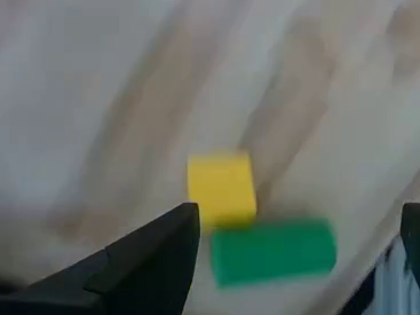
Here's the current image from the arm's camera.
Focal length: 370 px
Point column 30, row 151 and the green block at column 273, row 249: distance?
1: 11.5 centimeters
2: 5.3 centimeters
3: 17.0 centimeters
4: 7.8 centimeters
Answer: 1
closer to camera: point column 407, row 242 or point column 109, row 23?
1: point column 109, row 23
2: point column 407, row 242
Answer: 2
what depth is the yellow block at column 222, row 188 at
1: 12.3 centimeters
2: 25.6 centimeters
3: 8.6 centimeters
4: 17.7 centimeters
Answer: 4
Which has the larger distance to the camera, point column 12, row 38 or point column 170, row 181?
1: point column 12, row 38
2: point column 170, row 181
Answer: 2
